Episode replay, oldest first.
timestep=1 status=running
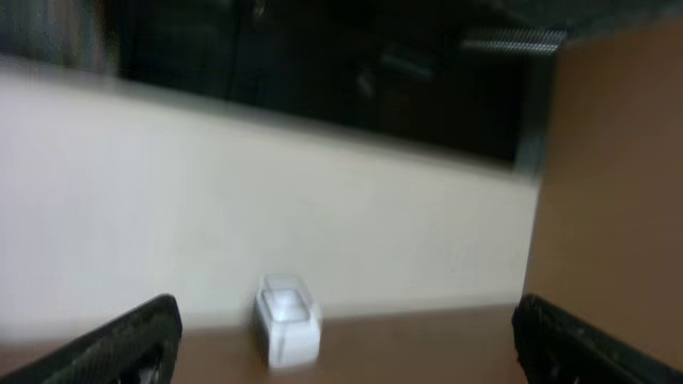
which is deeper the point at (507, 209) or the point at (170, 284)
the point at (507, 209)
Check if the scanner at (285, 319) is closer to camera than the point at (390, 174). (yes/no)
yes
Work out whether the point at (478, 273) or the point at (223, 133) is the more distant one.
the point at (478, 273)
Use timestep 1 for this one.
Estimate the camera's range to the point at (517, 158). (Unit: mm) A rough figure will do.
about 1113 mm
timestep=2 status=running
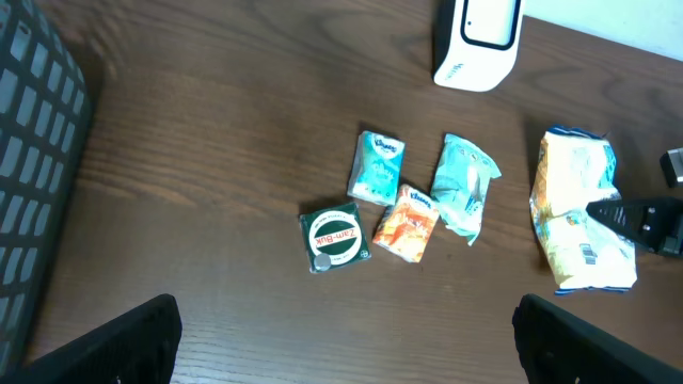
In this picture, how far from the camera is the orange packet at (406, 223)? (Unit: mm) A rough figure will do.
about 375 mm
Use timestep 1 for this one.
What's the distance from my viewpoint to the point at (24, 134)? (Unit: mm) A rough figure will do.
about 476 mm
